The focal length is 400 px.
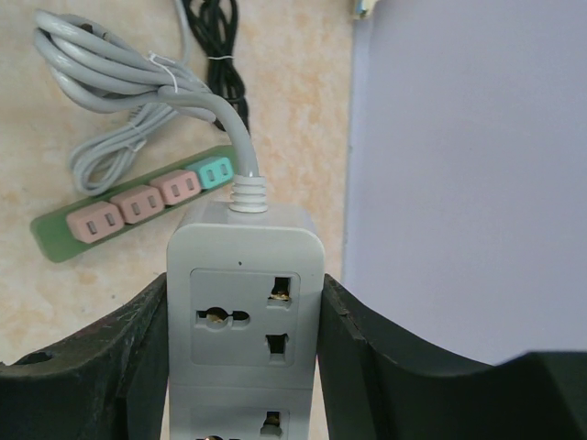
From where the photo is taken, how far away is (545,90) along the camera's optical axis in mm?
509

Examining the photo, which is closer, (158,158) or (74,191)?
(74,191)

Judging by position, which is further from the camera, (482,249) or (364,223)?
(364,223)

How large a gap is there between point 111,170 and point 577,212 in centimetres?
53.5

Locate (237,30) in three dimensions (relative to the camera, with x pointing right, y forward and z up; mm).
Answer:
(-70, 484, 233)

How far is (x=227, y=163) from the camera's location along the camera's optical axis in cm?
43.7

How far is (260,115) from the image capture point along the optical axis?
556mm

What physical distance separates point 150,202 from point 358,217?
1.377 ft

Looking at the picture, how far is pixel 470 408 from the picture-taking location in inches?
1.76

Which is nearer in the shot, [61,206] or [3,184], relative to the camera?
[3,184]

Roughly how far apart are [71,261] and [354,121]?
496 millimetres

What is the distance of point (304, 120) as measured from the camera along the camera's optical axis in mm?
613

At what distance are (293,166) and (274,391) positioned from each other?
1.632ft

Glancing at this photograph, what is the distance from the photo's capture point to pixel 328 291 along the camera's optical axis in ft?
0.39

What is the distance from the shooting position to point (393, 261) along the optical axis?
0.67 m

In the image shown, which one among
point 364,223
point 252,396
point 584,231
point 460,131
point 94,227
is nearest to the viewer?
point 252,396

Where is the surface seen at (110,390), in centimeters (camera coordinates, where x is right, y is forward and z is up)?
(-3.2, 6.7, -3.0)

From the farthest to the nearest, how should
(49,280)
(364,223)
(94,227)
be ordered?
(364,223) > (49,280) > (94,227)

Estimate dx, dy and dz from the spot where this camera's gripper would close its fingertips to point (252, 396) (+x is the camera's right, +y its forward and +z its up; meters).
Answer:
(0.003, -0.016, -0.038)

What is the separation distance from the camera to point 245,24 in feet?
1.71

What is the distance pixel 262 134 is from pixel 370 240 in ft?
0.90

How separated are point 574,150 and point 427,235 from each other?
212 millimetres

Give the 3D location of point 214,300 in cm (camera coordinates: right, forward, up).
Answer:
(-2.5, 12.2, -2.5)

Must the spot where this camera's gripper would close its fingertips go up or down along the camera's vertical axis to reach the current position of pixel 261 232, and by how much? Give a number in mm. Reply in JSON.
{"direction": "up", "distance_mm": 18}

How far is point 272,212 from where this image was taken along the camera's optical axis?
132 millimetres

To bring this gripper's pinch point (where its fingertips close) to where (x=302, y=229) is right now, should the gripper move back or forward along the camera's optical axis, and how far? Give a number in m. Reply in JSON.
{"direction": "back", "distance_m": 0.028}

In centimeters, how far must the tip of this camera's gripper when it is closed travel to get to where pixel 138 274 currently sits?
35.5
